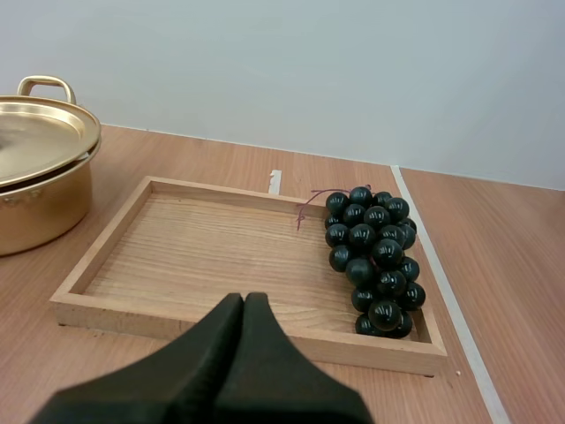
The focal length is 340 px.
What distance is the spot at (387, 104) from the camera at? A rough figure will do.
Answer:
Approximately 44 cm
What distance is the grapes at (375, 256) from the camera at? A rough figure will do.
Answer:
Approximately 24 cm
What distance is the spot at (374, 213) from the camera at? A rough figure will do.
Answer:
Approximately 27 cm
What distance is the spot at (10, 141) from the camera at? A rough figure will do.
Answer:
Approximately 26 cm
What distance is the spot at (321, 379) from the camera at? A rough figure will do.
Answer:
Approximately 6 cm
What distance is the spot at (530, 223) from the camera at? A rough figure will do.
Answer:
Approximately 41 cm
